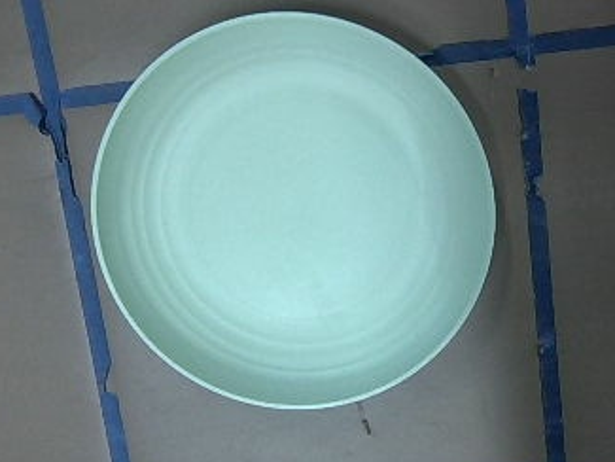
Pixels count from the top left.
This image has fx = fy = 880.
Query: Tell me the width of the pale green plate seen at 296,203 in the real world. Tell me briefly.
Result: 0.200 m or so.
